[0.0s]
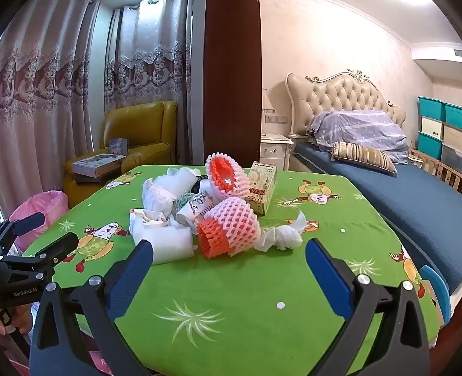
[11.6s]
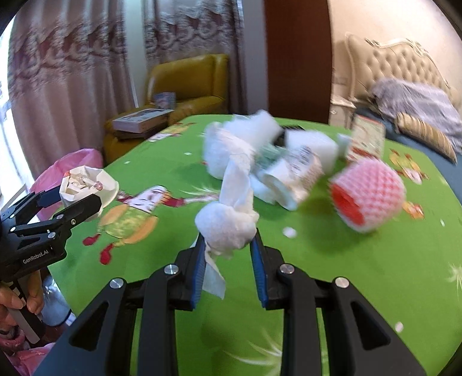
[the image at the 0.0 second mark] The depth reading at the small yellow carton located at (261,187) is 35 cm.
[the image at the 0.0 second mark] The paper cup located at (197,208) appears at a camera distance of 29 cm.
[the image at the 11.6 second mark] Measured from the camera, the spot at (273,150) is 22 cm away.
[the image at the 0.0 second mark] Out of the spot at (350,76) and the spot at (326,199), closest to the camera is the spot at (326,199).
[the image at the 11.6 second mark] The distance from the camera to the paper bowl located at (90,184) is 16 cm.
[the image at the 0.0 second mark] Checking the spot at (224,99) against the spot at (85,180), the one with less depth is the spot at (224,99).
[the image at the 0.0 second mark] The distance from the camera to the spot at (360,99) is 165 cm.
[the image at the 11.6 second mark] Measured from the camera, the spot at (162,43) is 144 cm away.
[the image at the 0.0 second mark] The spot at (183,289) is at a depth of 21 cm.
